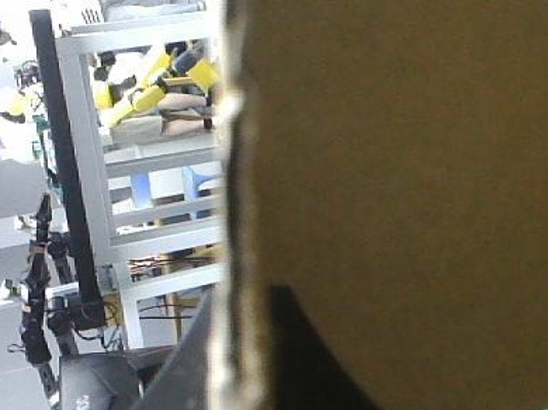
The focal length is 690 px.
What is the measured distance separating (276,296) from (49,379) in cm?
193.6

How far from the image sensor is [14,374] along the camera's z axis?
12.335ft

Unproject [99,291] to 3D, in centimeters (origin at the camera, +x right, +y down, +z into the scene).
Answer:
(-44.7, 22.0, 178.0)

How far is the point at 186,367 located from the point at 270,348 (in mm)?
12

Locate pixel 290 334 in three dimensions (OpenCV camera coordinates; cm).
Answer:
(0.2, 1.8, 9.9)

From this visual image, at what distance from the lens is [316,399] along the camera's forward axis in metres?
0.083

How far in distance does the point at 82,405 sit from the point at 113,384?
85 millimetres

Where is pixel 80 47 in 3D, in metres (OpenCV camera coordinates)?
(-0.454, -0.372, 1.599)

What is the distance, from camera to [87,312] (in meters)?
1.819

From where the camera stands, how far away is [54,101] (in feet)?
5.141

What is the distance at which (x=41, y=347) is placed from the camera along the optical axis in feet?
6.099

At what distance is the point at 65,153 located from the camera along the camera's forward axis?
161.5cm

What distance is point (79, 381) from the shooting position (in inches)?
62.55

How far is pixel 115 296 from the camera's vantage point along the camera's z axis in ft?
5.994

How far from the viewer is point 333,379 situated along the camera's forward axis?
8.8cm

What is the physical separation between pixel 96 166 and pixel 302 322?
161.4 cm
